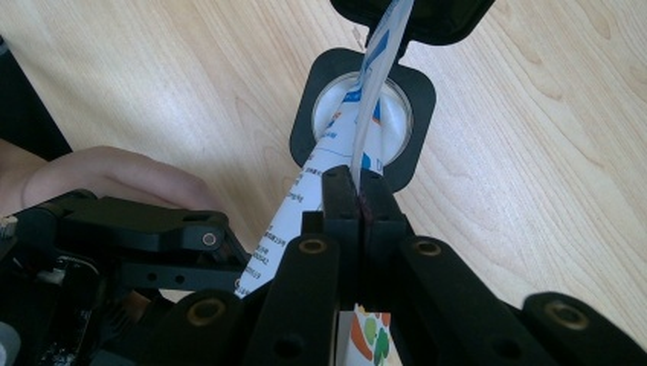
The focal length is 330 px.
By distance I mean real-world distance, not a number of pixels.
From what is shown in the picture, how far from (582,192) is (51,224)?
0.341 m

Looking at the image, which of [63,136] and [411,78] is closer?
[411,78]

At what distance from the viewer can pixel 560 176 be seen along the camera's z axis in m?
0.267

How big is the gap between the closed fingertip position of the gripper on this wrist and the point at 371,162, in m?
0.033

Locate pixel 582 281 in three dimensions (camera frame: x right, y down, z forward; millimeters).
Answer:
(212, 81, 269)

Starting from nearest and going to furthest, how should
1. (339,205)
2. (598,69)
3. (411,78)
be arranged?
(339,205) < (411,78) < (598,69)

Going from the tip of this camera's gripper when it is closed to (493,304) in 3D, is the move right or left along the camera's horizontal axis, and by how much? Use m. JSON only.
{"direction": "right", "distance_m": 0.020}

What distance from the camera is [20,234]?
0.113 metres

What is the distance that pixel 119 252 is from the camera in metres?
0.122

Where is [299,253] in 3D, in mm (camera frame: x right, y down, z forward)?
(-5, 15, 69)

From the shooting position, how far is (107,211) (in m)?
0.122

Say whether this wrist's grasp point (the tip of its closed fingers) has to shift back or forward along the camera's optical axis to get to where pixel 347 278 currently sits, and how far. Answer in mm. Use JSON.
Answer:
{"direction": "back", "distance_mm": 31}

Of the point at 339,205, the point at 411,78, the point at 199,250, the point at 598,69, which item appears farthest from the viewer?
the point at 598,69

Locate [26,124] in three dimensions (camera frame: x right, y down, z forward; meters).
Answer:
(-0.255, -0.051, 0.284)

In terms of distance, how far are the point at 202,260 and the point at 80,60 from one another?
0.246 metres

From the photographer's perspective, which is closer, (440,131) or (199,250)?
(199,250)

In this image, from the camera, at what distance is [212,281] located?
12.6 centimetres

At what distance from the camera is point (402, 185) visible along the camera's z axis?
187mm

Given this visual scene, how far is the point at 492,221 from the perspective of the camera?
0.882ft

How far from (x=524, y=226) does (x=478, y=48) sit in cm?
14.9

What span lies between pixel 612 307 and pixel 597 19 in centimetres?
23.3

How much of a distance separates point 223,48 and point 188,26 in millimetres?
34

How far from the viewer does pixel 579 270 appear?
0.882ft

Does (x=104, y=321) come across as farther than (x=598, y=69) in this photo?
No

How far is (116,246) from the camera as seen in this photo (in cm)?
12.0

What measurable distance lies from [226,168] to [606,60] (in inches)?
12.51

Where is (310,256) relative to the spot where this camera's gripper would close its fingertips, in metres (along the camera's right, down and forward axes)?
(-0.011, 0.009, -0.044)
